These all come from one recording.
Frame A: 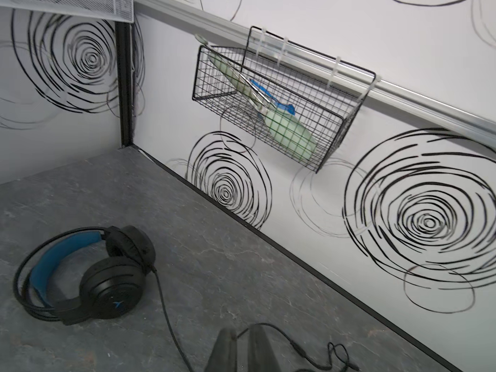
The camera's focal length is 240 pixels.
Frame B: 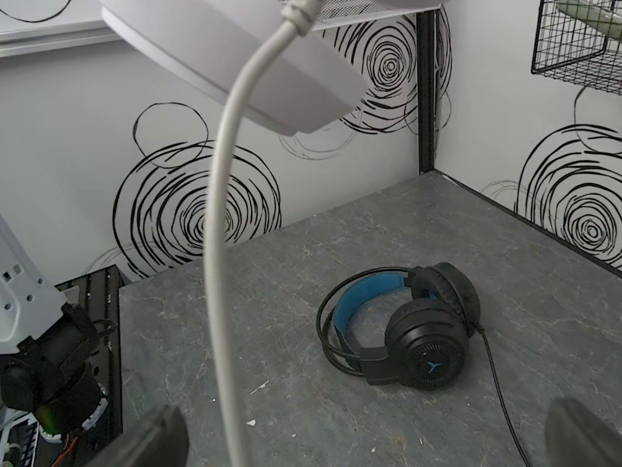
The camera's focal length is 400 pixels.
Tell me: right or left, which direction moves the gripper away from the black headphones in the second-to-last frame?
right
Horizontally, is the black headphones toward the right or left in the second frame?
right
